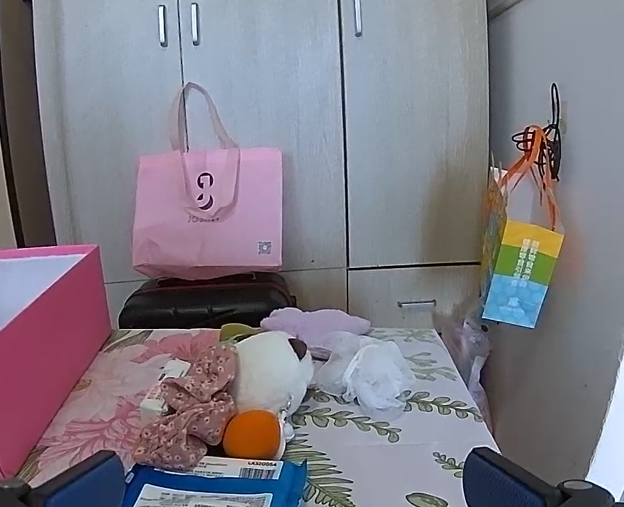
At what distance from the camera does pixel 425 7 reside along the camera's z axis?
3.629ft

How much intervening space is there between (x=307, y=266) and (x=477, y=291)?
446 mm

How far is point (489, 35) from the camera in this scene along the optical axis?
1191mm

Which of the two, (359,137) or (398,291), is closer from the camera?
(359,137)

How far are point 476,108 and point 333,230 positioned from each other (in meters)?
0.451

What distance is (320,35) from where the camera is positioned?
3.649 feet

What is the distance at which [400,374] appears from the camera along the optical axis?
0.419 meters

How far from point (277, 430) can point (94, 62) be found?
1.034 m

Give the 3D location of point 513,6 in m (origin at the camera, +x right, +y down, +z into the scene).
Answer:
(0.453, -0.575, 1.045)

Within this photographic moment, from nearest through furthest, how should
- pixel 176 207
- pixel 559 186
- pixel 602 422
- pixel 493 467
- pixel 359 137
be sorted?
pixel 493 467, pixel 602 422, pixel 559 186, pixel 176 207, pixel 359 137

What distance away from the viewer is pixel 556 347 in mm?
865

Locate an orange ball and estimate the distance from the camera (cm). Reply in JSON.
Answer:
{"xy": [252, 432], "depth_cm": 35.0}

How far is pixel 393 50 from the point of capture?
1.132 meters

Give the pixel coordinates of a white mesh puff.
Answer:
[373, 376]

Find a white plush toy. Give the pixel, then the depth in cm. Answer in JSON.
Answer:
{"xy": [274, 376], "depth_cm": 39.1}

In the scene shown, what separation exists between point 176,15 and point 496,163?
0.811 meters

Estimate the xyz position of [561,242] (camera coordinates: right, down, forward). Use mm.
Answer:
(403, -28, 793)

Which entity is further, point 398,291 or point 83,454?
point 398,291

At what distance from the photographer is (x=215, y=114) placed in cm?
114.3

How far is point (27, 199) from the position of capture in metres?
1.305

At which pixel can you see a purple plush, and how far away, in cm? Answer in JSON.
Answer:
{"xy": [320, 324], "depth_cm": 54.4}
